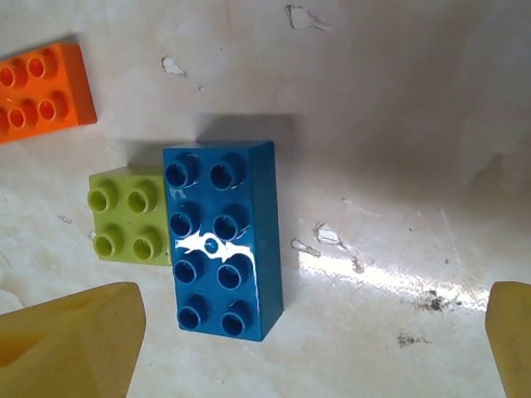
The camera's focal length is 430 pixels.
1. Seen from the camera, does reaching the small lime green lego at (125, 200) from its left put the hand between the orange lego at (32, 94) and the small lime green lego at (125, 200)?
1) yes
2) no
1
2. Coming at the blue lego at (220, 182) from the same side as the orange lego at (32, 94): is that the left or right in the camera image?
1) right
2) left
2
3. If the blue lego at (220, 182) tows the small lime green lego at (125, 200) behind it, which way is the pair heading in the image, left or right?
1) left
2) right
2
